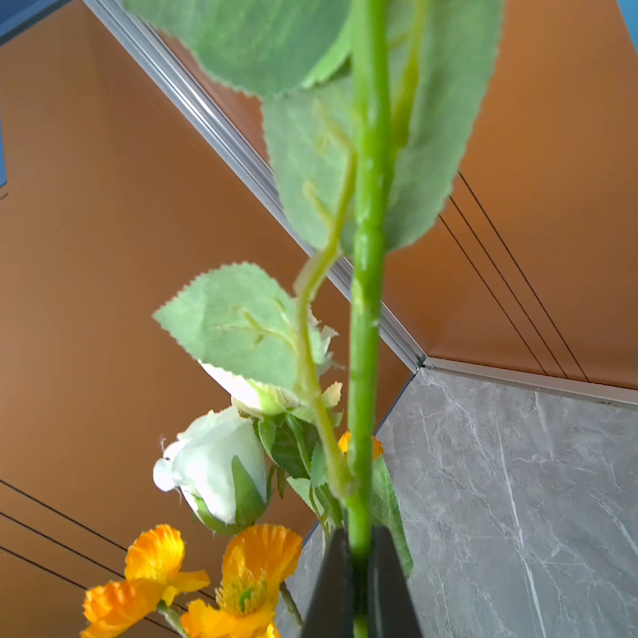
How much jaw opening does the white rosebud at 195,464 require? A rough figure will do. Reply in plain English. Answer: A gripper closing on the white rosebud at 195,464 needs an opening of about 6 cm.
